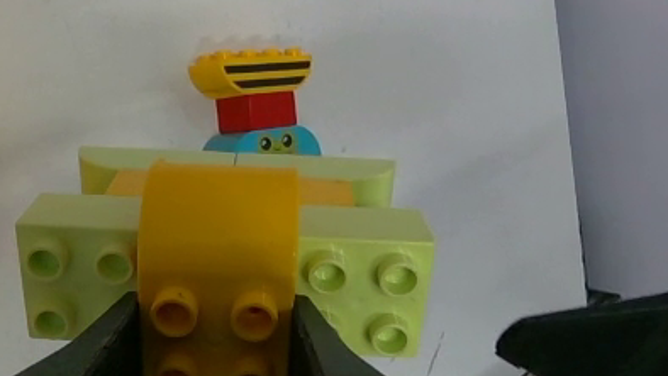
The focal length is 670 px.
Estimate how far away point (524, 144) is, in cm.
55.8
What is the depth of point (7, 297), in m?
0.312
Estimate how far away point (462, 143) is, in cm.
50.8
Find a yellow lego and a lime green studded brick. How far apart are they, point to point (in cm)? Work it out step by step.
Yellow lego: at (216, 222), depth ≈ 13.2 cm
Lime green studded brick: at (363, 256), depth ≈ 14.7 cm
Offset across the image ≈ 3.3 cm
Depth offset = 14.7 − 13.2 = 1.5 cm
Distance = √(offset across the image² + depth offset²) = √(3.3² + 1.5²) = 3.6 cm
